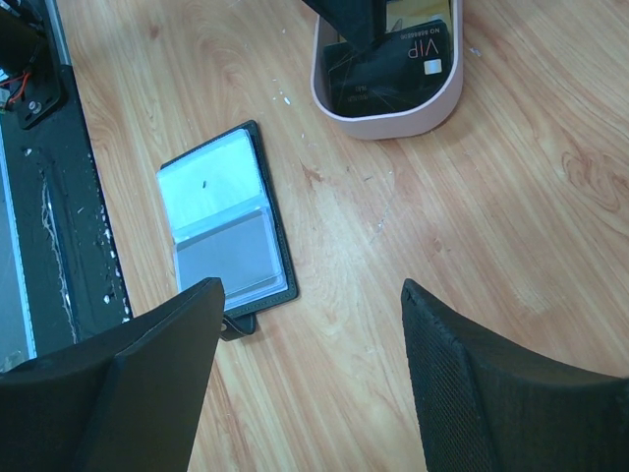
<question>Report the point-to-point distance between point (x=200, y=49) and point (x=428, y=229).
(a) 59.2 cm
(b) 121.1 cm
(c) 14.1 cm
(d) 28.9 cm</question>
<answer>(d)</answer>
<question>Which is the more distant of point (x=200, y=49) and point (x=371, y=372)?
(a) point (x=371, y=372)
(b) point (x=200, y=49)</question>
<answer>(b)</answer>
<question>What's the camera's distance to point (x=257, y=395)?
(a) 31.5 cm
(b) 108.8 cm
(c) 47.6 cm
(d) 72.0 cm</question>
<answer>(a)</answer>
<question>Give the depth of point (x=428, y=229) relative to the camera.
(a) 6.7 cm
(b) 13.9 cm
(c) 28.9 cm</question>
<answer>(c)</answer>
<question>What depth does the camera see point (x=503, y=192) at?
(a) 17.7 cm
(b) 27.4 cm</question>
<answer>(b)</answer>
